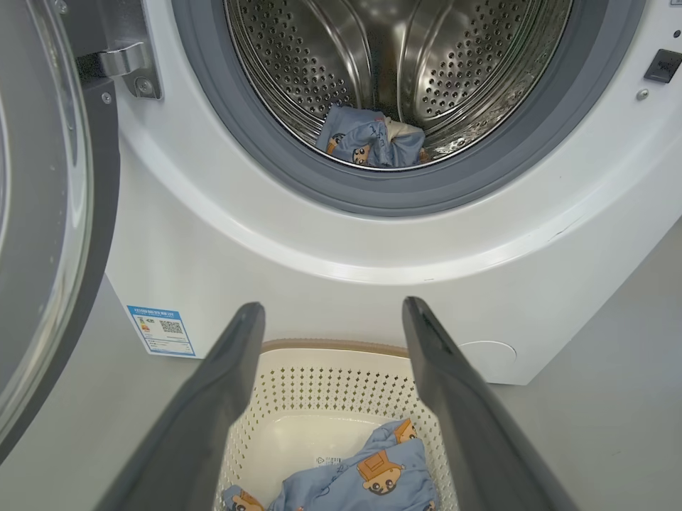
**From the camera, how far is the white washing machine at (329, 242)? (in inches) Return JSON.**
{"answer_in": 14.2}

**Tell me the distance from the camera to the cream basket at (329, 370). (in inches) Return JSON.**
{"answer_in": 17.2}

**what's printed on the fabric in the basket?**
it has brown and tan cartoon characters that look like bears on a blue background.

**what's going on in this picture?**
a gripper is above a cream basket with blue printed fabric in it, in front of an open white washing machine that has more of the same kind of fabric inside.

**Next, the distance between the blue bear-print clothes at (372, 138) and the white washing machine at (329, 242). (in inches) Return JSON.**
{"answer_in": 6.8}

